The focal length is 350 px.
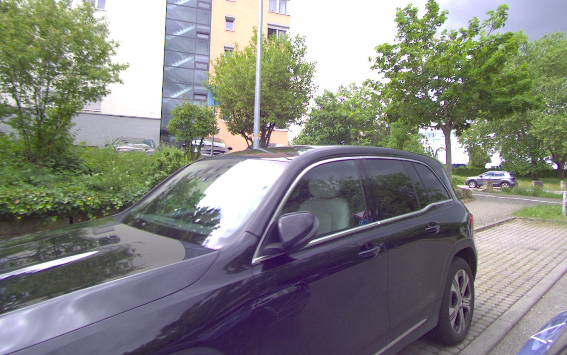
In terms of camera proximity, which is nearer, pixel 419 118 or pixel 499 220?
pixel 499 220

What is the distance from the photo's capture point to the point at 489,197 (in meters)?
16.4

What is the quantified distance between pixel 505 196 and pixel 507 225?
356 inches

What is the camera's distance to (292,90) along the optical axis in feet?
32.5

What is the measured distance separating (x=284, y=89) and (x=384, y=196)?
21.1 feet

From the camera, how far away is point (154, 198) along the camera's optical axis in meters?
2.62

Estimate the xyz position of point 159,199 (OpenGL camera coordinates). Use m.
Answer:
(-0.99, -0.17, -2.71)

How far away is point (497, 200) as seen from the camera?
614 inches

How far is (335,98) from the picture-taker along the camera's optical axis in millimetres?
64702

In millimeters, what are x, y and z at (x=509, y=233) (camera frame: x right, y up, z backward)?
(5079, -1202, -8218)

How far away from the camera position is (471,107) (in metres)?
18.5

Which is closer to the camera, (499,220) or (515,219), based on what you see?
(499,220)

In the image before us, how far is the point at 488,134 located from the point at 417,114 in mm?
36701

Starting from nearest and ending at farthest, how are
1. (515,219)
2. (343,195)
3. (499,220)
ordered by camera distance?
(343,195) → (499,220) → (515,219)

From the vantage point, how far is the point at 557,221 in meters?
10.1

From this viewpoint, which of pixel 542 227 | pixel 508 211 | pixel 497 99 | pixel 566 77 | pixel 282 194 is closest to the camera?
pixel 282 194

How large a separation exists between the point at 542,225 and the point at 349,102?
53550mm

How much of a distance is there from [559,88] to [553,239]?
41.1 m

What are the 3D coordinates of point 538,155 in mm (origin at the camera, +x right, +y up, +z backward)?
(29889, 2493, -42728)

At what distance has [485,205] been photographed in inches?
528

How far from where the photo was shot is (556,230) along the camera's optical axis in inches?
344

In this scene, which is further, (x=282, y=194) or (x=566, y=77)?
(x=566, y=77)

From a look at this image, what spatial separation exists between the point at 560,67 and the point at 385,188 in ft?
187
